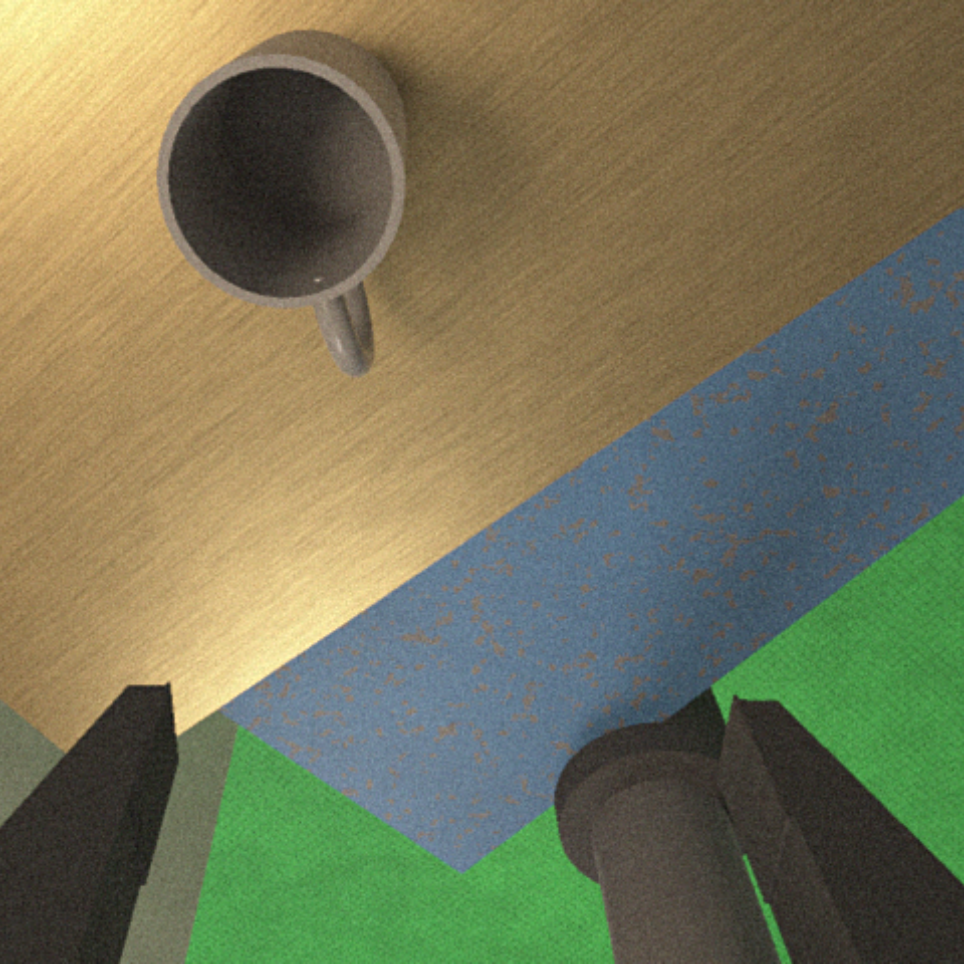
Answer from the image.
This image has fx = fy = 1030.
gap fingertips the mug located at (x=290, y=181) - 24 centimetres.
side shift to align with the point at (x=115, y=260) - Left: 11 centimetres.
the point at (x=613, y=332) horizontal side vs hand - Right.
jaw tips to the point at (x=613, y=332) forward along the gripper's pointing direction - 24 centimetres.
